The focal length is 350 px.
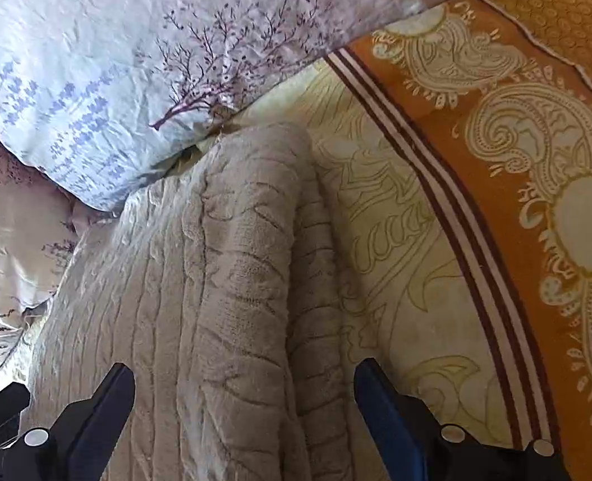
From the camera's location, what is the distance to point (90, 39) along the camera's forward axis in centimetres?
14.2

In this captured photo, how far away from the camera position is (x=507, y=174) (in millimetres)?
119

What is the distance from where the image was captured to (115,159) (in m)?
0.234

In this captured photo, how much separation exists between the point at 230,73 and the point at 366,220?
4.74 inches

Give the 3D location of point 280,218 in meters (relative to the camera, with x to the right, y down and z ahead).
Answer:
(-0.005, -0.008, 0.123)

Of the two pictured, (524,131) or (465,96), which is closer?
(524,131)

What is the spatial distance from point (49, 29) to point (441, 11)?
0.220 meters

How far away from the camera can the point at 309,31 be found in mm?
170

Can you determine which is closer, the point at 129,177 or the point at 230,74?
the point at 230,74

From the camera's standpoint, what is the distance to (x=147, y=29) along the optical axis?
14.7 cm

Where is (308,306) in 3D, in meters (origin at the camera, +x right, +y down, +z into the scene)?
(0.005, 0.025, 0.130)

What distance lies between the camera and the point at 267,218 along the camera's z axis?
0.122 metres

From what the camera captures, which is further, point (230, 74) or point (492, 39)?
point (230, 74)

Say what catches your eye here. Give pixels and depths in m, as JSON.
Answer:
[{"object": "folded beige knit garment", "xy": [212, 335], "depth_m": 0.103}, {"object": "bedspread", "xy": [391, 269], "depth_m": 0.131}]

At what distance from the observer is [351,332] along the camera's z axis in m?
0.130

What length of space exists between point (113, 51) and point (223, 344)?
169mm

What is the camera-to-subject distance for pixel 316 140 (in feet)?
0.597
